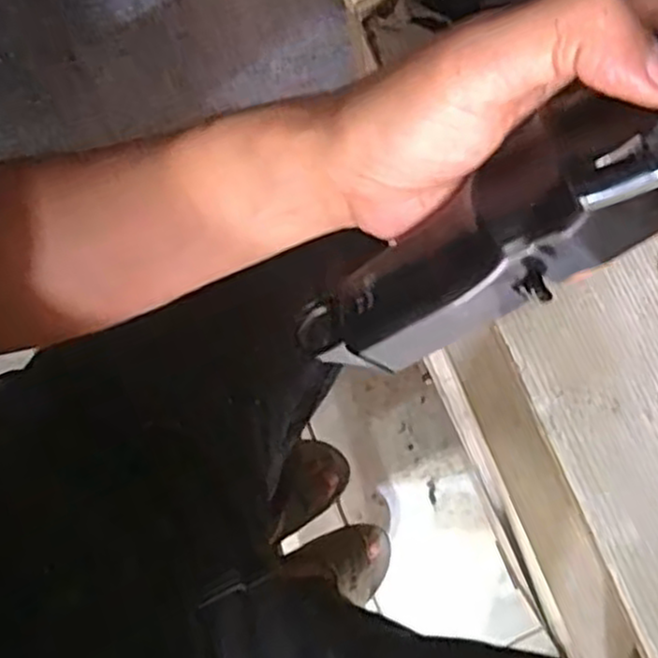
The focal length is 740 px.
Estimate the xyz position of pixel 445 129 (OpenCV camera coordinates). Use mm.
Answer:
(31, -53, 191)

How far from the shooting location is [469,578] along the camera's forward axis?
1.11m

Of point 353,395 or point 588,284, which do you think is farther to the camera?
point 353,395

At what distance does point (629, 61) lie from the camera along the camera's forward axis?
16.5 cm

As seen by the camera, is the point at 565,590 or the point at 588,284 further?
the point at 565,590

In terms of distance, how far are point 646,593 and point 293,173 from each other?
0.18 m

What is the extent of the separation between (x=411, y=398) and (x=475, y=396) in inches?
24.31

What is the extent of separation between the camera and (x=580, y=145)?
7.69 inches

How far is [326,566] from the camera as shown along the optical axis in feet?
3.19

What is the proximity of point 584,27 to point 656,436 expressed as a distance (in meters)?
0.15

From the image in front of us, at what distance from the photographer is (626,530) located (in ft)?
0.80

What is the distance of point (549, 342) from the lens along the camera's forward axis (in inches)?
10.09

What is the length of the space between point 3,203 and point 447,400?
543 mm

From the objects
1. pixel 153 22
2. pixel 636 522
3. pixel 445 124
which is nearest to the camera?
pixel 445 124

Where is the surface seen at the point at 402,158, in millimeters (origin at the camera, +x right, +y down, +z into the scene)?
(21, -48, 204)

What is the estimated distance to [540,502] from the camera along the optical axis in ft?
1.68

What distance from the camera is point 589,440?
0.25 m

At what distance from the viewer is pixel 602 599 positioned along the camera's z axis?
492mm

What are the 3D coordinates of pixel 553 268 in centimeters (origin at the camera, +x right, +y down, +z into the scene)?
(6.7, -1.8, 21.3)

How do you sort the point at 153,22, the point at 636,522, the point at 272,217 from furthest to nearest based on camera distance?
the point at 153,22 → the point at 272,217 → the point at 636,522

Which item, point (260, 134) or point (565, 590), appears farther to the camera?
point (565, 590)

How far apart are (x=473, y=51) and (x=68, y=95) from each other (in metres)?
0.39

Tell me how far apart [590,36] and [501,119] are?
3.4 centimetres
